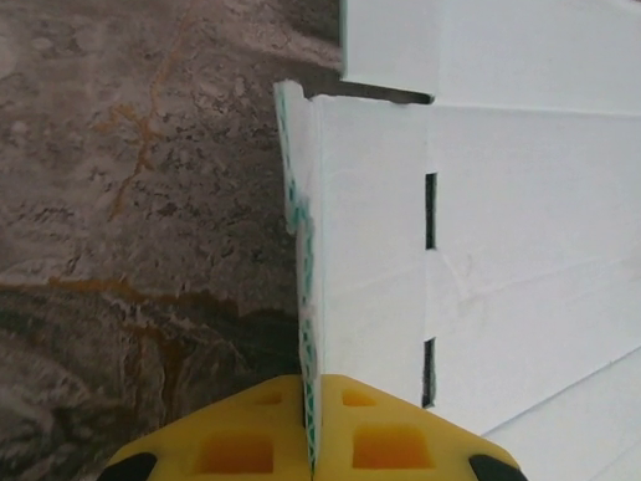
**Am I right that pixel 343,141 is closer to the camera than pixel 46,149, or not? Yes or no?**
No

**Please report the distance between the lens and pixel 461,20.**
About 13 cm

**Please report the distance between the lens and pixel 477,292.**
About 14 cm

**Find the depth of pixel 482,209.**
About 14 cm

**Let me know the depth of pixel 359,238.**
About 11 cm

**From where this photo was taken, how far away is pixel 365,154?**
About 11 cm

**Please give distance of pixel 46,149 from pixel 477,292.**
About 12 cm

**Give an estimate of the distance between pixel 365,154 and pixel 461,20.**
About 5 cm

